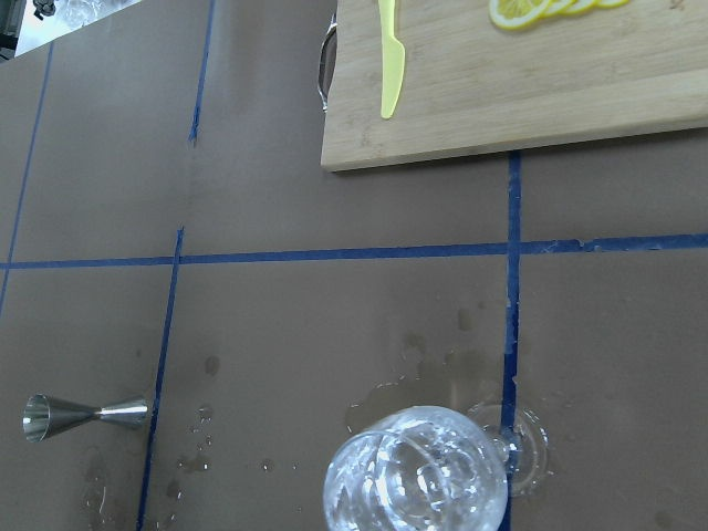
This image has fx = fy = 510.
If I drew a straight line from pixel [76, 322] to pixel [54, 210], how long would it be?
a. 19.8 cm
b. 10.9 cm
a
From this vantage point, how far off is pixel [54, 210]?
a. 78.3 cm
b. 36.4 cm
a
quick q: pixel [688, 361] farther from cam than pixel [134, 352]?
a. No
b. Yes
a
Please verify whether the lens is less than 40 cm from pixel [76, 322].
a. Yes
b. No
b
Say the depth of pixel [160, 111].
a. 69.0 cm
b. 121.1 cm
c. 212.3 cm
a
